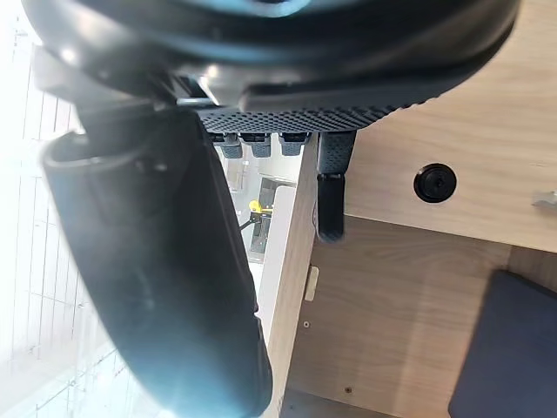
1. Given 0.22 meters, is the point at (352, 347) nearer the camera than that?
no
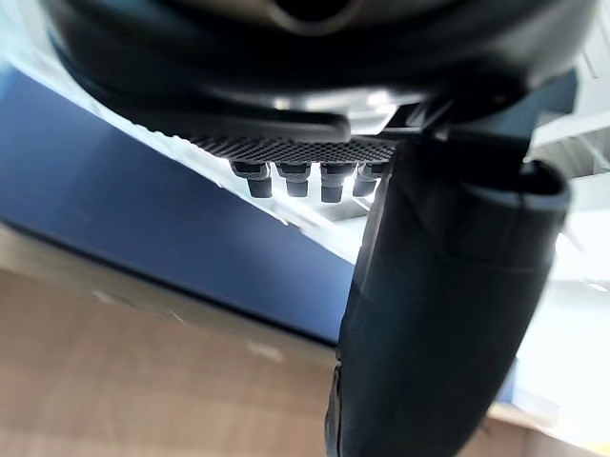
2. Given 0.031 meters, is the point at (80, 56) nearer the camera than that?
no
